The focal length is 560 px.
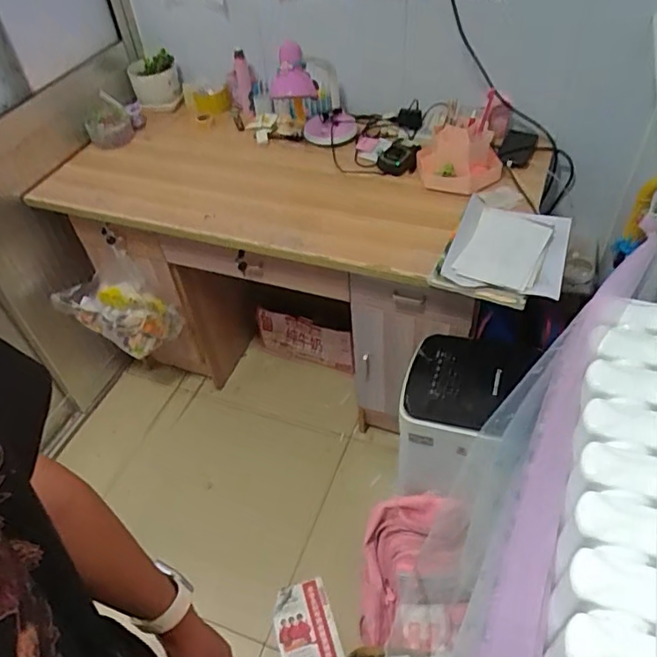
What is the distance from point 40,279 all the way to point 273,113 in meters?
0.774

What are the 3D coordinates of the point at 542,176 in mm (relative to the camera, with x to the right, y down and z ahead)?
(489, -346, 1277)

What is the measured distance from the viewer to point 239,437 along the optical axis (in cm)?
177.5

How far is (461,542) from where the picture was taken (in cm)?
112.3

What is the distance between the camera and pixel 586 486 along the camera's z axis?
56.3 cm

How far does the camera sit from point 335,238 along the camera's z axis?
1.240 m

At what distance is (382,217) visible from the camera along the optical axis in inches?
49.96

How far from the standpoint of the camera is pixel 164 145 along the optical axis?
160.8 cm

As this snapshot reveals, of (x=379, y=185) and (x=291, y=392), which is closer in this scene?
(x=379, y=185)

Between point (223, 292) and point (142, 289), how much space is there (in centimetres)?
30.7

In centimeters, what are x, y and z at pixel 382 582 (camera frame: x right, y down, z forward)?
(12.0, 56.1, 123.9)

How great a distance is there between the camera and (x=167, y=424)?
1812 mm

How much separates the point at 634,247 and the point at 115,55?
1.480m

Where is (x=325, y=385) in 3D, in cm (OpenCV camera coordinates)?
(-1.0, 18.0, 177.6)

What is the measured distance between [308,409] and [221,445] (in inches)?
11.78

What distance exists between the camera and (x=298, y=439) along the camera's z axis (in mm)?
1727

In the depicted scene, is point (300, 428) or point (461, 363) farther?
point (300, 428)

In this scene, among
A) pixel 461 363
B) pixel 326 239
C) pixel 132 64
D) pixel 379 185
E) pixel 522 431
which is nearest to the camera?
pixel 522 431

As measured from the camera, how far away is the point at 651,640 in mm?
462

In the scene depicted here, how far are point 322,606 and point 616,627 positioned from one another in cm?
102.9

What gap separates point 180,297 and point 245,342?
32.5 centimetres

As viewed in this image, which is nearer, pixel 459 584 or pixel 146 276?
pixel 459 584

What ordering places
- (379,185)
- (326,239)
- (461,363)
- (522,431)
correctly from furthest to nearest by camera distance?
1. (379,185)
2. (326,239)
3. (461,363)
4. (522,431)
